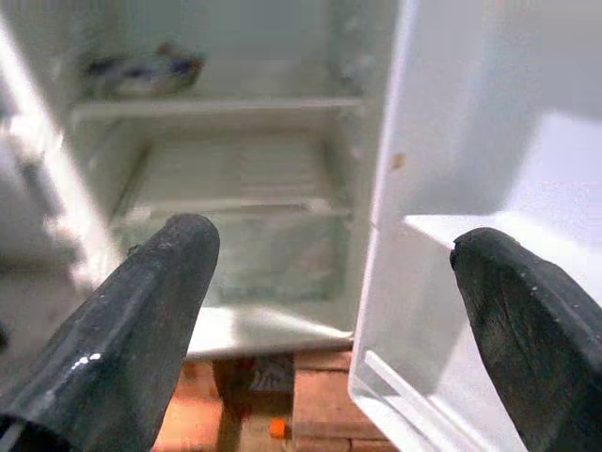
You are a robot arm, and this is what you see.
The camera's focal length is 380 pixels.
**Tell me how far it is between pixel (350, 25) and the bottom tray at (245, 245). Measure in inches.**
It's about 14.7in.

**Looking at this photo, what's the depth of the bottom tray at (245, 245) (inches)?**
25.3in.

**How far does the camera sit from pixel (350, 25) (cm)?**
Depth: 53.8cm.

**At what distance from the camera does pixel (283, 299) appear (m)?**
Somewhere near 0.728m.

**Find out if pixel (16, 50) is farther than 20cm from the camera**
Yes

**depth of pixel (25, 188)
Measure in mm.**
About 431mm from the camera.

